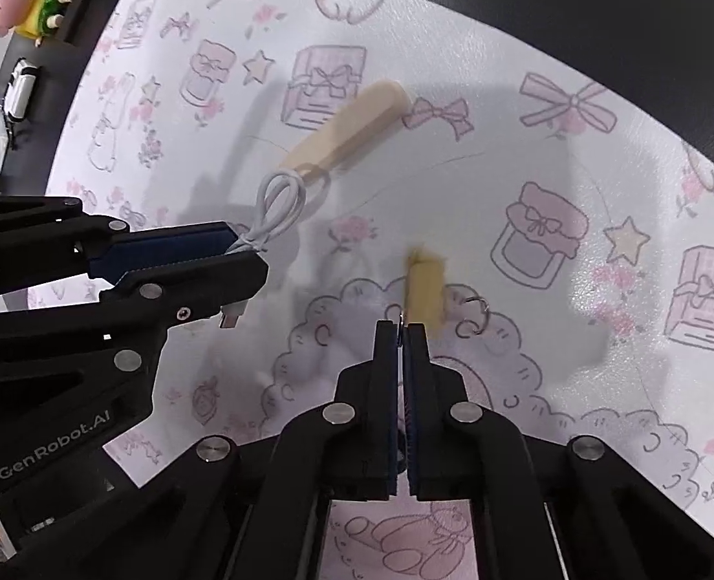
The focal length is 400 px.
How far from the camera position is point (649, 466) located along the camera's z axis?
0.432 ft

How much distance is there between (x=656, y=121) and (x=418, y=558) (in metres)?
0.240

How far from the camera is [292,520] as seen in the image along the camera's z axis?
56mm

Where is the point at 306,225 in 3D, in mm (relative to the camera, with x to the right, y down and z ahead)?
(-22, -28, 173)

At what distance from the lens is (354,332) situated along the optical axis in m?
0.173

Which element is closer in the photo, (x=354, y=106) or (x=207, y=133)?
(x=354, y=106)

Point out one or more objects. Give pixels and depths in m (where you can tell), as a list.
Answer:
- cartoon figurine [20,4]
- small tan keychain [424,285]: 0.153 m
- cable [282,211]

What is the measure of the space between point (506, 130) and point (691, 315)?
0.108 meters

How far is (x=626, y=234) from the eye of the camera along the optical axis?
12.4cm

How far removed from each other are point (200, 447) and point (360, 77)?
151 millimetres

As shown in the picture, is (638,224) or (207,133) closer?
(638,224)

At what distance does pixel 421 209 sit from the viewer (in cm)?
15.3

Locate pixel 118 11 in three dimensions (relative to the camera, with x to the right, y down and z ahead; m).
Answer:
(-0.198, -0.207, 0.215)

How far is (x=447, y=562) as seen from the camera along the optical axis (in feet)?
0.580

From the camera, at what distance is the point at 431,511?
0.174m

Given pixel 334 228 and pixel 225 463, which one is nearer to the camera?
pixel 225 463

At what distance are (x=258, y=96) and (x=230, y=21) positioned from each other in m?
0.056

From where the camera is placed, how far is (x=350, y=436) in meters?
0.082
